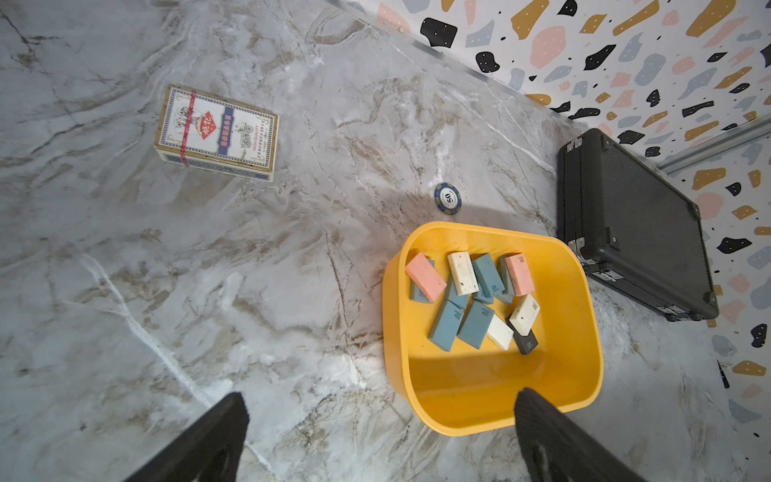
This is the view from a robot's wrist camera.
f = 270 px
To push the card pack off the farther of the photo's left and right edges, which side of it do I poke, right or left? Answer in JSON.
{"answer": "left"}
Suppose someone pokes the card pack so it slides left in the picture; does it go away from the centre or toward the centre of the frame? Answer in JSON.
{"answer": "away from the centre"}
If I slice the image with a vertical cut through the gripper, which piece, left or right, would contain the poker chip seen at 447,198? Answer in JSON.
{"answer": "right"}
